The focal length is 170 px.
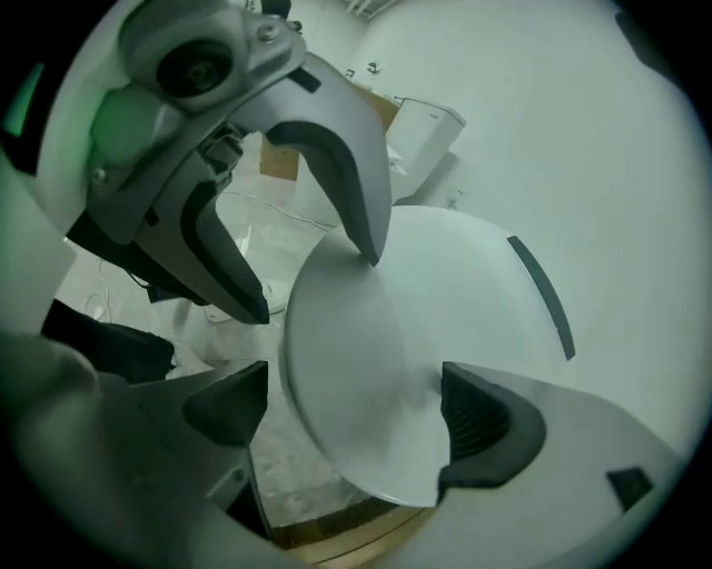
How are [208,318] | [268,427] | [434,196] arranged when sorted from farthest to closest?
[434,196] → [208,318] → [268,427]

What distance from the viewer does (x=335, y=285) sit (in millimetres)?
106

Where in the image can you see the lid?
(356, 368)

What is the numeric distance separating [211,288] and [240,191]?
3.004 ft

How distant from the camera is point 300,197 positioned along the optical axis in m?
0.731

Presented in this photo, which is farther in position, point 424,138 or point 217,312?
point 424,138

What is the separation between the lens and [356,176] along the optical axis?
0.088 m

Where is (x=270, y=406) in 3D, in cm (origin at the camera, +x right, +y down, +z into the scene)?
(-22.8, 33.7, 36.5)

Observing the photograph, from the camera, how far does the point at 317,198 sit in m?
0.719

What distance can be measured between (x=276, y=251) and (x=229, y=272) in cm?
59.1

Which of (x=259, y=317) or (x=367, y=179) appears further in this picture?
(x=259, y=317)

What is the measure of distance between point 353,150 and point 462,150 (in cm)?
85.2

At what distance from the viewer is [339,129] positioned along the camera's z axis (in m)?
0.066

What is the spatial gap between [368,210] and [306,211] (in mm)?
787

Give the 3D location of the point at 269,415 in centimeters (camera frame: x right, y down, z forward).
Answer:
(-22.8, 35.6, 35.0)

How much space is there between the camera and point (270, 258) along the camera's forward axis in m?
0.605

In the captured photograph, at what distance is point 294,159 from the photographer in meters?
0.812

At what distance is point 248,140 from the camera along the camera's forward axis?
99.4 centimetres
